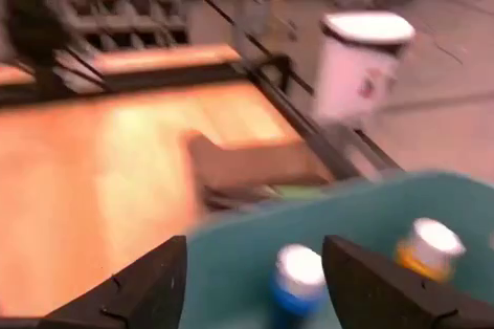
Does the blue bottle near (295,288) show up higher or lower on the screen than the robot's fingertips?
Lower
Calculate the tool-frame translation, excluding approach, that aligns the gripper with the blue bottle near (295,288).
0.039 m to the right, 0.084 m down
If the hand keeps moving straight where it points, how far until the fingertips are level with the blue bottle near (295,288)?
Around 0.091 m
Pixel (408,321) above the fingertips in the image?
No
